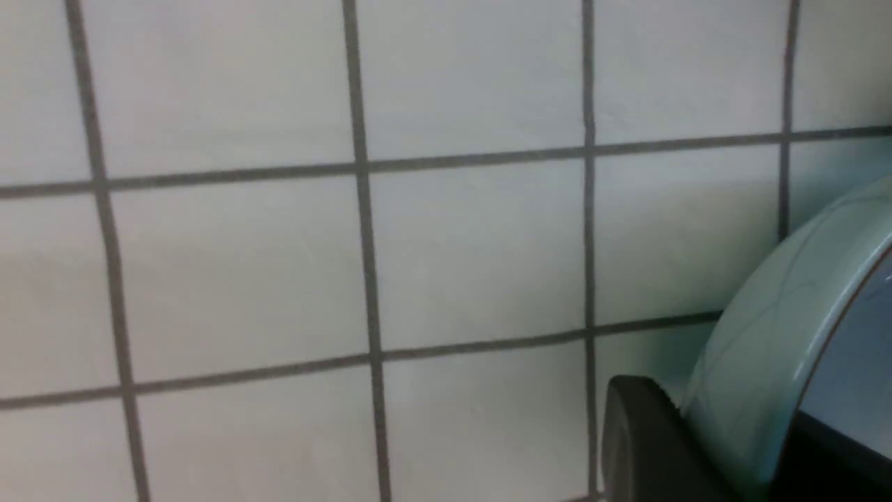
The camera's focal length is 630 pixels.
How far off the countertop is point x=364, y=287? It's 0 cm up.
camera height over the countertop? It's 12 cm up.
